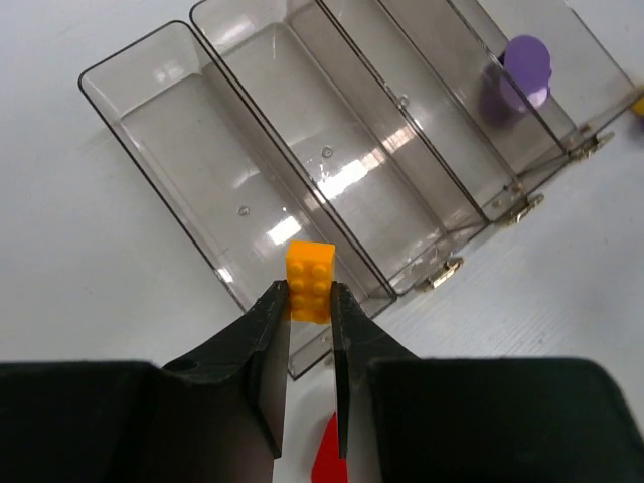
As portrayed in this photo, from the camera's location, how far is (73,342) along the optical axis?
0.895ft

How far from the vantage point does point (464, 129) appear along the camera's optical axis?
1.074 ft

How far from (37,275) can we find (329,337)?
275mm

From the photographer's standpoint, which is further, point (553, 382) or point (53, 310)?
point (53, 310)

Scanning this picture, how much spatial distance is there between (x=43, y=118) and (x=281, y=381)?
1.023ft

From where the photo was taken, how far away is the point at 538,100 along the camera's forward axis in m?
0.301

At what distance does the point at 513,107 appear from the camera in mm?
284

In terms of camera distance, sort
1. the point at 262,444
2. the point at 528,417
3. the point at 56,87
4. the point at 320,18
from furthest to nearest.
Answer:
the point at 56,87
the point at 320,18
the point at 262,444
the point at 528,417

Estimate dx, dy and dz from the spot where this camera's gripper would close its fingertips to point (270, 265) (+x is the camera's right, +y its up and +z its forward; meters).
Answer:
(-0.035, 0.003, 0.146)

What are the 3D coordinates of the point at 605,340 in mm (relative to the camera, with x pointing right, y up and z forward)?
(232, -77, 322)

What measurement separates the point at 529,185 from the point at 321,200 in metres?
0.155

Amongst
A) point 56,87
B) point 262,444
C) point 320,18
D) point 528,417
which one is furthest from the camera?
point 56,87

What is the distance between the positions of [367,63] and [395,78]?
0.075m

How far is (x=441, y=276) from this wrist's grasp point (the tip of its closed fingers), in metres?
0.145

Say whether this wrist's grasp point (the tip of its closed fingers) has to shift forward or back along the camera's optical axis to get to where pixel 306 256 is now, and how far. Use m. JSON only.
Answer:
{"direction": "back", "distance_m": 0.018}

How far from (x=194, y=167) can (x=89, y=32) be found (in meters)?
0.133

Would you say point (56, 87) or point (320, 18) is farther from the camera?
point (56, 87)

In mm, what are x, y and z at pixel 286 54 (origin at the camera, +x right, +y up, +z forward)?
(-31, 155, 315)

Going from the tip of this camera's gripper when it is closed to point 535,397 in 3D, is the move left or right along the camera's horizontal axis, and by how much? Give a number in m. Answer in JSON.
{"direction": "right", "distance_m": 0.023}

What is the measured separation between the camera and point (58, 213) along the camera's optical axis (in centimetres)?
28.1

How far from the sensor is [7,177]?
0.280 metres

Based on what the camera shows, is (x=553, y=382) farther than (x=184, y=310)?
No

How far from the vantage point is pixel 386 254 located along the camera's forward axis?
30.7 cm

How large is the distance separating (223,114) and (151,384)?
0.301 m

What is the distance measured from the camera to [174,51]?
26.8 cm

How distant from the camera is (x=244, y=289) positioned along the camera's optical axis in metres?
0.291

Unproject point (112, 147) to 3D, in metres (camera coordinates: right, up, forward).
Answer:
(-0.159, 0.074, 0.291)
